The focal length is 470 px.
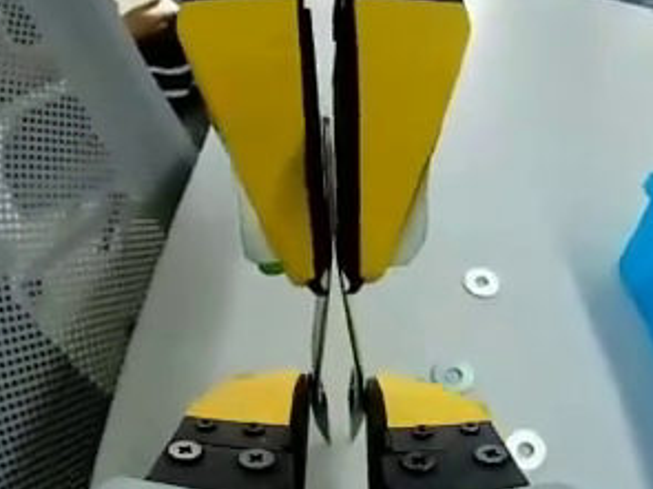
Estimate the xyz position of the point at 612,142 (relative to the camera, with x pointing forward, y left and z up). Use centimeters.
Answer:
(28.4, -20.4, 6.5)

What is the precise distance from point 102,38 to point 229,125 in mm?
182

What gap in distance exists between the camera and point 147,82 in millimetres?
226

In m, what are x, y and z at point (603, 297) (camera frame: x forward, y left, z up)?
(0.191, -0.127, -0.030)

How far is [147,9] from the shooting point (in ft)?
2.53

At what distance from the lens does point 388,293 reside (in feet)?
0.64

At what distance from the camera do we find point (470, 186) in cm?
24.5

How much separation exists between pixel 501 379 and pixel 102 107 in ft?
0.72

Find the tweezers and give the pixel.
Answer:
(319, 335)

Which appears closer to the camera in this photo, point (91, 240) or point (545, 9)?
point (91, 240)

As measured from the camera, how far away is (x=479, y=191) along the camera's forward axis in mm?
243

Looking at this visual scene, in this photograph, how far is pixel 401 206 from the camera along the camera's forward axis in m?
0.07

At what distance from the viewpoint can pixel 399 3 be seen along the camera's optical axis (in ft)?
0.23

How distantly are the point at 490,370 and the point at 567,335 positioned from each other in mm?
41

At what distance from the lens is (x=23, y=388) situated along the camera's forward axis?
0.15 m

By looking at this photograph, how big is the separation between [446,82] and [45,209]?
18.3 cm

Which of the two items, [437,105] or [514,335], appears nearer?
[437,105]

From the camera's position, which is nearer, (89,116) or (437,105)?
(437,105)
